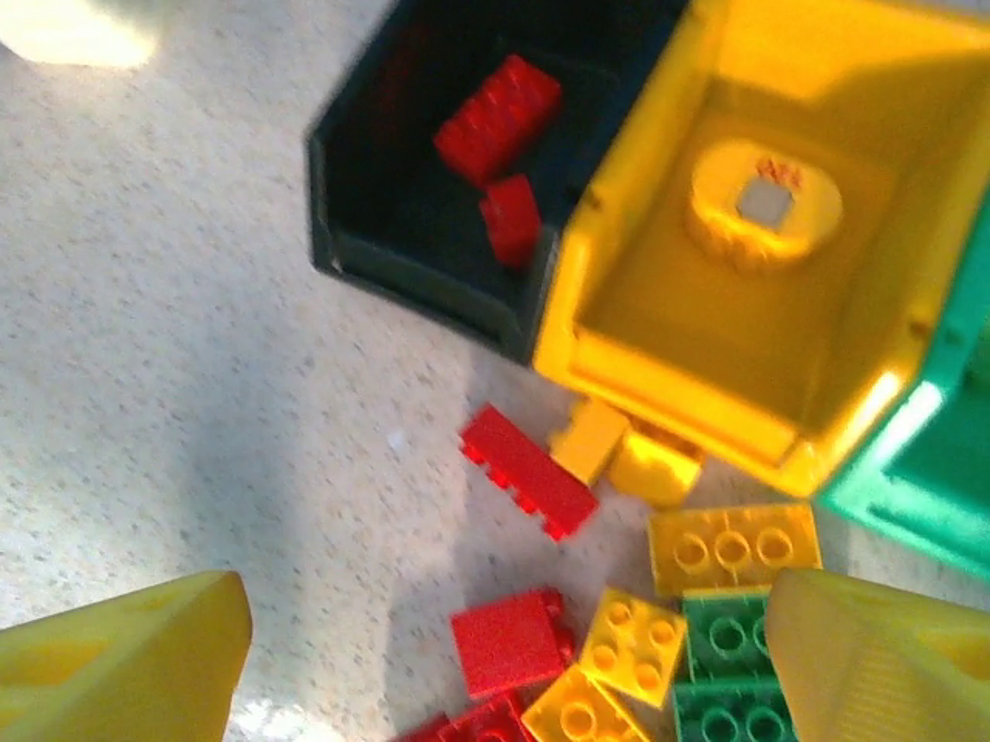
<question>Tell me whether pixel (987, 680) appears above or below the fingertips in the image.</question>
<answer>Pixel (987, 680) appears below the fingertips in the image.</answer>
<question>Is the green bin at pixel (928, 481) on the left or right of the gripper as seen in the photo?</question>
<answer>That's right.</answer>
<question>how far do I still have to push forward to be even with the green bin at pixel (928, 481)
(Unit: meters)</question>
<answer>0.10 m or so.</answer>
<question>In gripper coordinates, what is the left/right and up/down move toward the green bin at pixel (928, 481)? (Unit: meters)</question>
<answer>It's 0.15 m right and 0.05 m down in the gripper's frame.</answer>
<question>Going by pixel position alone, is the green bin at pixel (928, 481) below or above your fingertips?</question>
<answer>In the photo, the green bin at pixel (928, 481) is above the fingertips.</answer>
